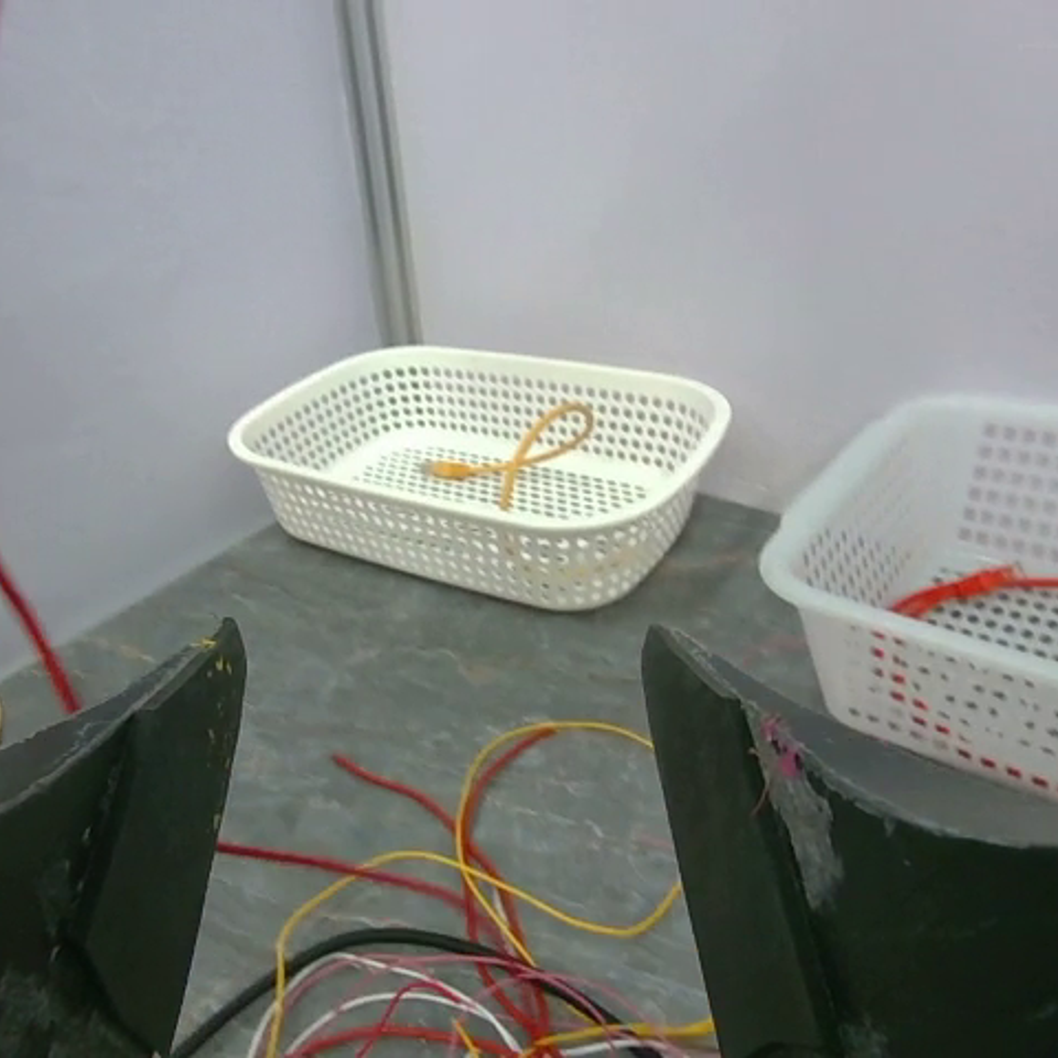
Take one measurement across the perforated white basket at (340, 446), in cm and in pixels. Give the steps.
True size ≈ 34.2 cm
Opposite edges: (229, 438), (690, 504)
Size in pixels = √((690 − 229)² + (504 − 438)²) = 466 px
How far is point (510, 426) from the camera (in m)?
0.764
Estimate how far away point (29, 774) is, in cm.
8.6
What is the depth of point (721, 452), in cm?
69.3
